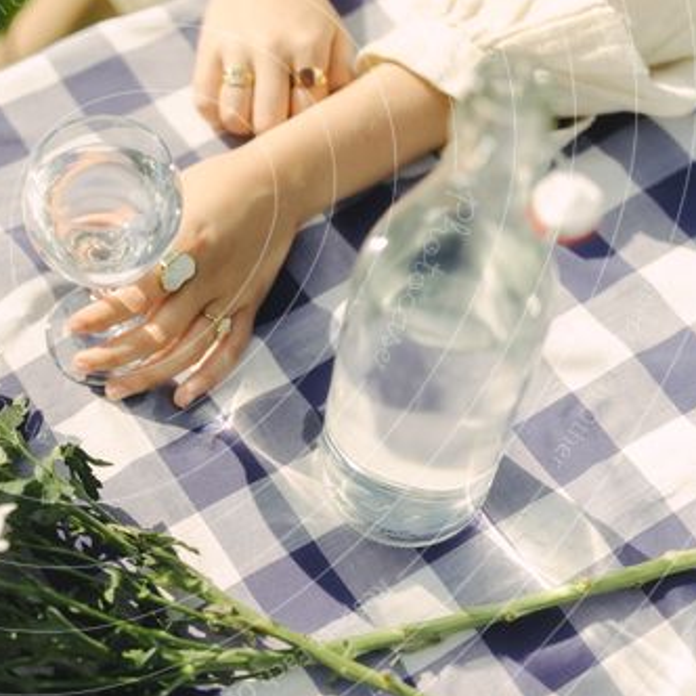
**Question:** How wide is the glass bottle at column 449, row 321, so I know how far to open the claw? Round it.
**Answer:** 9 cm

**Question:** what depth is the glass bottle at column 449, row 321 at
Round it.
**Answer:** 88 cm

